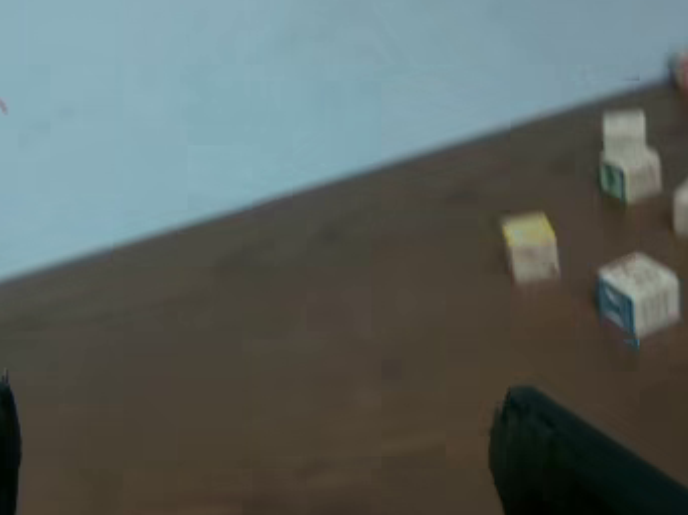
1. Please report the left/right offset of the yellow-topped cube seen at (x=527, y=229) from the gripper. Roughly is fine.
Right by 18 centimetres.
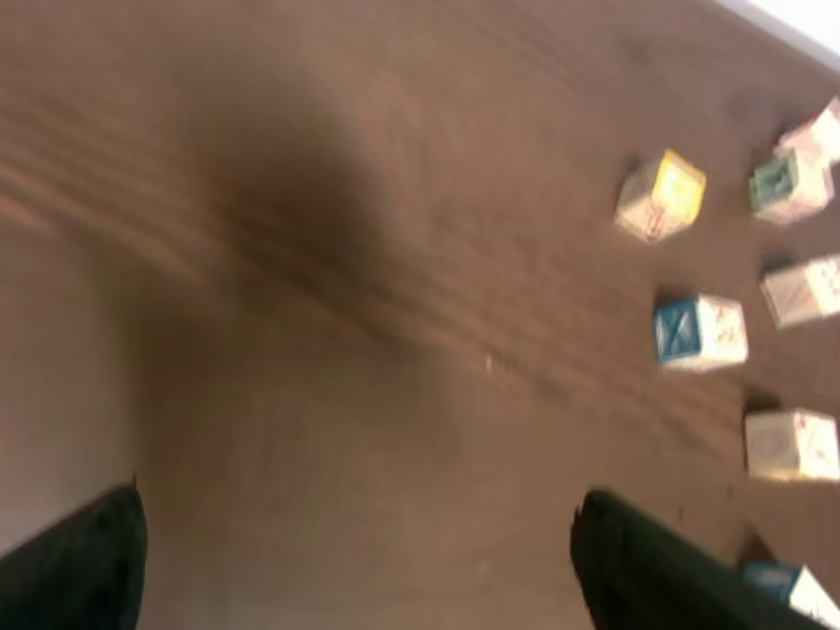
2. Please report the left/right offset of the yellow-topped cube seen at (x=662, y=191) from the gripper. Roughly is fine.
Right by 16 centimetres.
